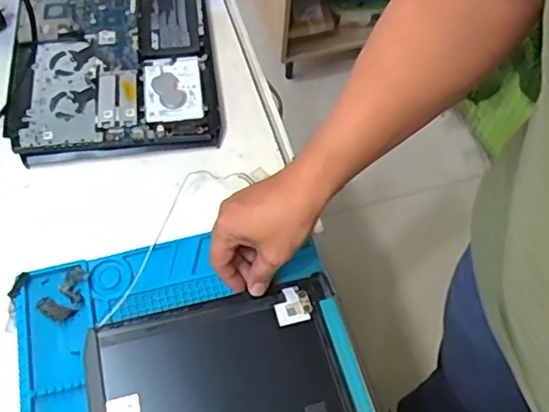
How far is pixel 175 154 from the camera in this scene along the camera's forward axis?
0.711 m

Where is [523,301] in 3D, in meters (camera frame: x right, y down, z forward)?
(0.159, 0.061, 0.399)

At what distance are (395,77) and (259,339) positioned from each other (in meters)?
0.286

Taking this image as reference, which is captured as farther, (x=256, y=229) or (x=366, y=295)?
(x=366, y=295)

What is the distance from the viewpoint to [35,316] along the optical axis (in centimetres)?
60.1

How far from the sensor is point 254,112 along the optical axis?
2.460 feet

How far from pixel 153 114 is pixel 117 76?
77mm

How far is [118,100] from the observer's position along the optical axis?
71.3cm

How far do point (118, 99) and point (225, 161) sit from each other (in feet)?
0.502

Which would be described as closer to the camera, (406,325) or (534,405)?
(534,405)

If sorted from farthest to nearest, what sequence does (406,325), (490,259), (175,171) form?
(406,325) → (175,171) → (490,259)

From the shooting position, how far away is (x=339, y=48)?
1706 millimetres

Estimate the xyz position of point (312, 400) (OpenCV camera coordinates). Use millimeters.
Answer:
(35, 182, 572)

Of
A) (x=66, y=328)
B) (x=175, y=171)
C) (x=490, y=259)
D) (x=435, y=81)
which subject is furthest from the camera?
(x=175, y=171)

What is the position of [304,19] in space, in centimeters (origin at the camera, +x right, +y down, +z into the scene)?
(7.8, -49.4, 156.4)

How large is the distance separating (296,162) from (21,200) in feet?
1.217

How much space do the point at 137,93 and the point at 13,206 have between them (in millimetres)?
209

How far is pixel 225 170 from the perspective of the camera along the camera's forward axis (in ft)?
2.347

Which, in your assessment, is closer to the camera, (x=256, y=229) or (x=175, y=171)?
(x=256, y=229)

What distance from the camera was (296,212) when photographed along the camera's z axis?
538mm

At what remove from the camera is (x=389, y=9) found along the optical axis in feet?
1.553

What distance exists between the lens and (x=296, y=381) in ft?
1.905

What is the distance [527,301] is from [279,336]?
268 millimetres
